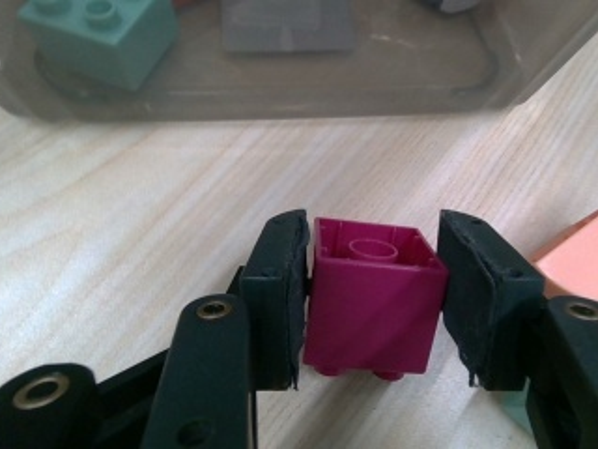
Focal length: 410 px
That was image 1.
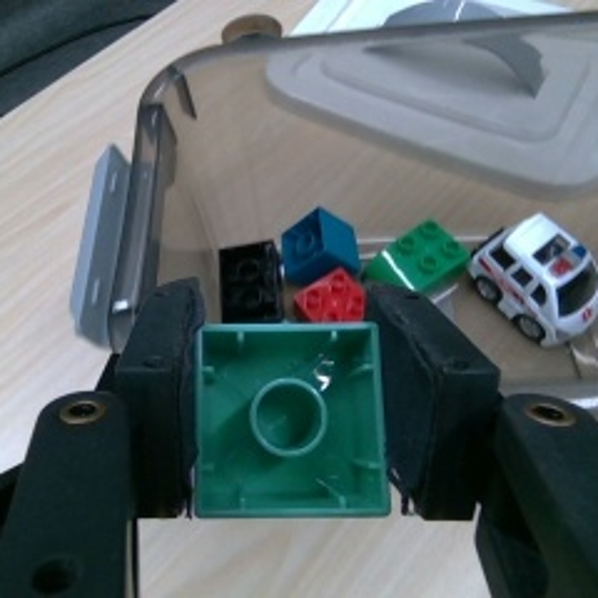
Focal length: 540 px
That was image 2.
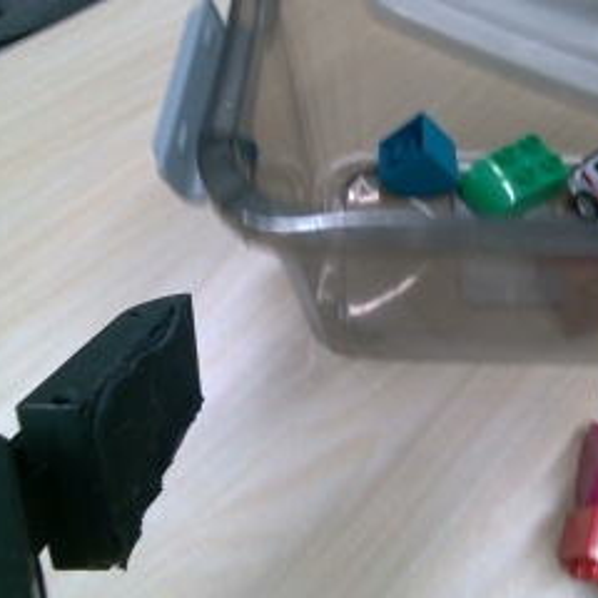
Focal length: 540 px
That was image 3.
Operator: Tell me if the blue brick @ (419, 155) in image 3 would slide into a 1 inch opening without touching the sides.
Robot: no
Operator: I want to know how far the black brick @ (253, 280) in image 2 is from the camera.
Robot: Estimated at 11.5 inches.
